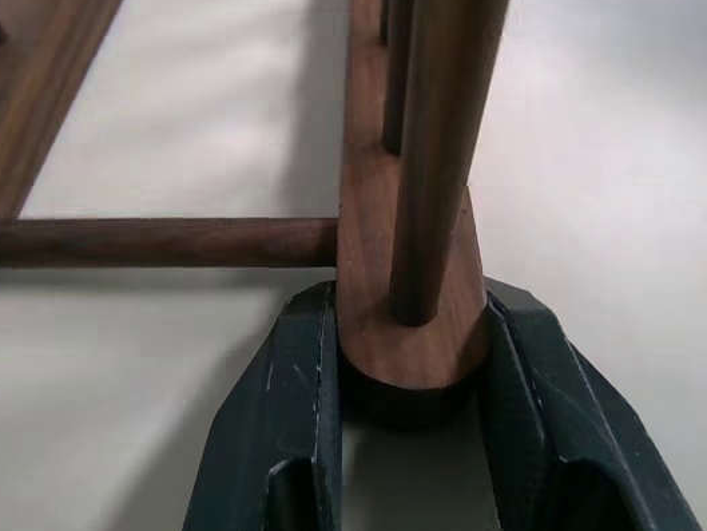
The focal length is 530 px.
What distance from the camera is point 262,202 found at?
0.402 ft

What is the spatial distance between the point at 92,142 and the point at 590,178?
0.13m

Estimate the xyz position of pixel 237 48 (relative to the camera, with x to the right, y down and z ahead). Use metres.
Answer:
(-0.036, -0.067, 0.159)

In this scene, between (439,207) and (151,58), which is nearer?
(439,207)

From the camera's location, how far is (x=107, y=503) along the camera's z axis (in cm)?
8.5

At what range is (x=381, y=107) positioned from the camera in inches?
4.39

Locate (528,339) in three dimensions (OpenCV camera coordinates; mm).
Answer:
(24, 10, 73)

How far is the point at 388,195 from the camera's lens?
9.7cm

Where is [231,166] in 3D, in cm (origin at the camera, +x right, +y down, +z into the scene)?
(-3.0, -2.4, 12.9)

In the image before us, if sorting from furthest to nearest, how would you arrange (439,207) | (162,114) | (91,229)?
(162,114) > (91,229) > (439,207)

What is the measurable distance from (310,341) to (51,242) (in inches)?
2.40

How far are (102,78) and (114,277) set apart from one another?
0.08 m

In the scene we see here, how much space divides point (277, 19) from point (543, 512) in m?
0.16

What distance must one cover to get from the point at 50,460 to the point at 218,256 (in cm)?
4.5

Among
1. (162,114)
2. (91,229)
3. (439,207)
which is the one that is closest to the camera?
(439,207)

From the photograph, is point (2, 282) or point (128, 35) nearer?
point (2, 282)

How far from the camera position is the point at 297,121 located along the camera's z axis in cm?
13.9

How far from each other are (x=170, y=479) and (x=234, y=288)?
0.04 meters

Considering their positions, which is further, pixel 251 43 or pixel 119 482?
pixel 251 43

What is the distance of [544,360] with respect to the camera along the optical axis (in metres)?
0.07

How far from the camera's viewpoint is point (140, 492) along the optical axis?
0.09 meters

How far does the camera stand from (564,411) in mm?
64

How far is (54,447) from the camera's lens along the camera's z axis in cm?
9.1
